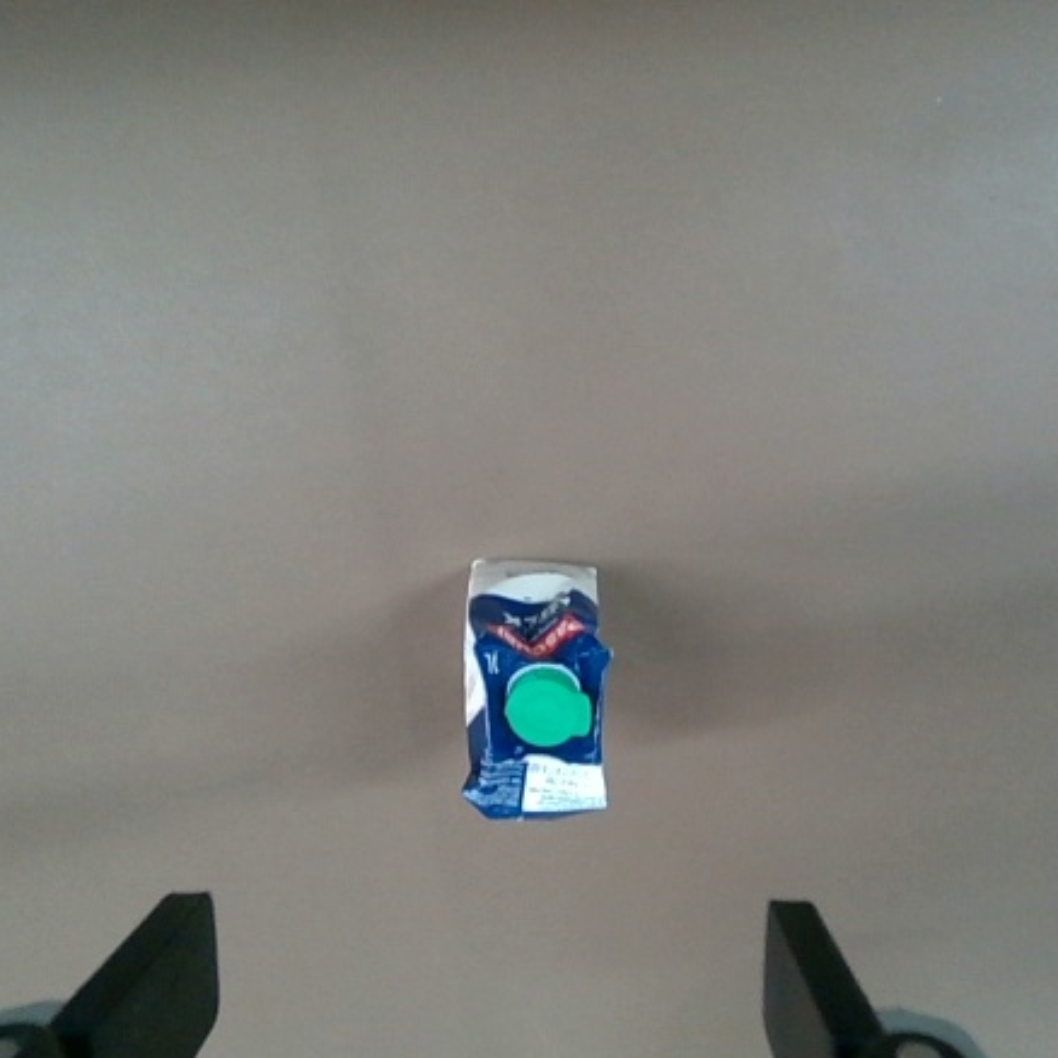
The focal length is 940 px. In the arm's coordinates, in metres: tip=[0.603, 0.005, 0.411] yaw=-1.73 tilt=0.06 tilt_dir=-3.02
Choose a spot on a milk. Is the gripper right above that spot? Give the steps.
Milk: pixel (535, 699)
Spot straight below the gripper: (523, 592)
Gap right in the image ≈ 0.006 m
Gap up in the image ≈ -0.028 m
Image right, in the arm's axes = (cos(yaw), sin(yaw)) = (cos(-1.73), sin(-1.73)) = (-0.159, -0.987)
Image up, in the arm's axes = (-sin(yaw), cos(yaw)) = (0.987, -0.159)
Move = gap right × image right + gap up × image up = 0.006 × (-0.159, -0.987) + (-0.028) × (0.987, -0.159) = (-0.029, -0.001) m
Target = tip + move = (0.603, 0.005) + (-0.029, -0.001) = (0.574, 0.004) m
Length of the move = √((-0.029)² + (-0.001)²) = 0.029 m
Lined up (within 0.02 m)? 0.029 ≥ 0.02, so no
